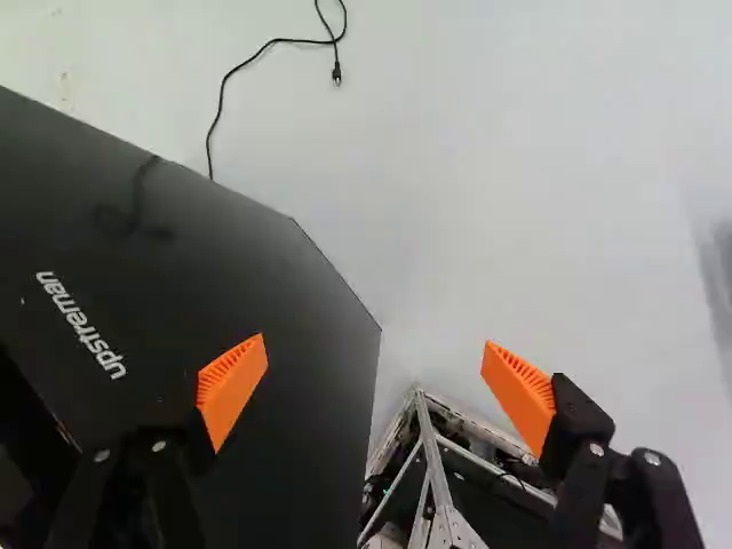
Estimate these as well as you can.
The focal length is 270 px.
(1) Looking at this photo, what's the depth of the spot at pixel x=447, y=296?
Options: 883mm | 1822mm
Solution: 883mm
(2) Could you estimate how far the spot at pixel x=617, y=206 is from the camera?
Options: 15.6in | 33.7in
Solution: 33.7in
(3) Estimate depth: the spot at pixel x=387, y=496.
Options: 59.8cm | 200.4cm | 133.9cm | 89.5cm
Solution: 59.8cm
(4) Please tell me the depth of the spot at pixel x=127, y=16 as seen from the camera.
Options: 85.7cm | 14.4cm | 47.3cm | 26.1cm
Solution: 85.7cm
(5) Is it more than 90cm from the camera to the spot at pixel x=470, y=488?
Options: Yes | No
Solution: No
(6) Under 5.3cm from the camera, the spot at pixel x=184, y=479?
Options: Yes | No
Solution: No
